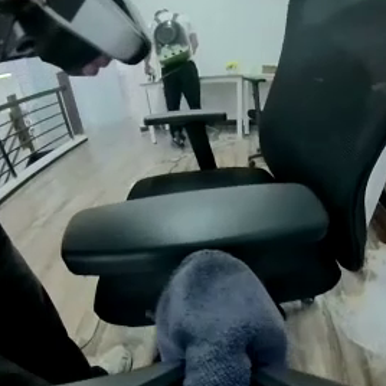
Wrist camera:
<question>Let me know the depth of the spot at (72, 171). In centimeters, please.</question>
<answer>250.6</answer>
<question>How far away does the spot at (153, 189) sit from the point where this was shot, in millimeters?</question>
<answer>665</answer>
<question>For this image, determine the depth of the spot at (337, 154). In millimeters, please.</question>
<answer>363</answer>
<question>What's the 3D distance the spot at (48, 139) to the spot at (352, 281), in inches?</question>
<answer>171.1</answer>
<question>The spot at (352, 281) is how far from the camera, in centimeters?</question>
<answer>75.3</answer>
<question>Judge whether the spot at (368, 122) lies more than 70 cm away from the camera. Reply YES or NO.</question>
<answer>NO.</answer>
